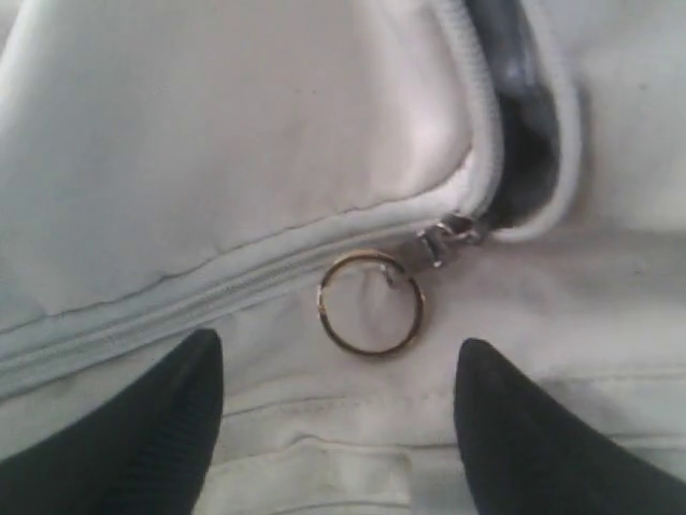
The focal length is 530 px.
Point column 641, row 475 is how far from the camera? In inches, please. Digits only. 2.8
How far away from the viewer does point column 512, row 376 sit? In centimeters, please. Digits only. 10.0
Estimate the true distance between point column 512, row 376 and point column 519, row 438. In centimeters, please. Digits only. 1.5
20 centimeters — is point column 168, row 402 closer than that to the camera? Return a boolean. true
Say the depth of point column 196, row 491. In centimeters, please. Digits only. 10.5
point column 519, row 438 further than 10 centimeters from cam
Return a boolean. false
